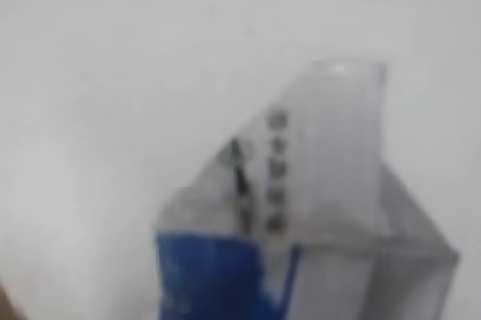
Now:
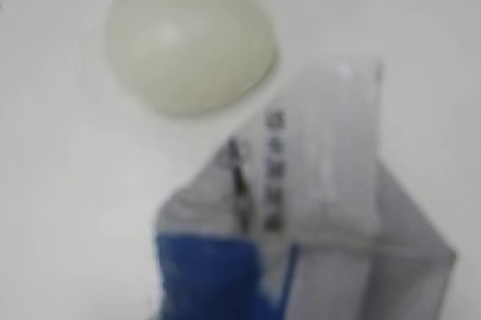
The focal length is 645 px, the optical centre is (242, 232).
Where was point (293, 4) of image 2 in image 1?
out of view
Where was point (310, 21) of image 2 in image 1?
out of view
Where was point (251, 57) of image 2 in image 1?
out of view
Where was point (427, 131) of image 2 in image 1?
out of view
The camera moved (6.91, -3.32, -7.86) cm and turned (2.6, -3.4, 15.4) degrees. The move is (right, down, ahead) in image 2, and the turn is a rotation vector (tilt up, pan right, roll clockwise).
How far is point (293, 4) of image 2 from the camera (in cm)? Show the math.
Match in image 1: out of view, so can't triangulate
Depth by eye ≈ 23.9 cm
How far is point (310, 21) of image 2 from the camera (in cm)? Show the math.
Match in image 1: out of view, so can't triangulate
Depth by eye ≈ 23.9 cm
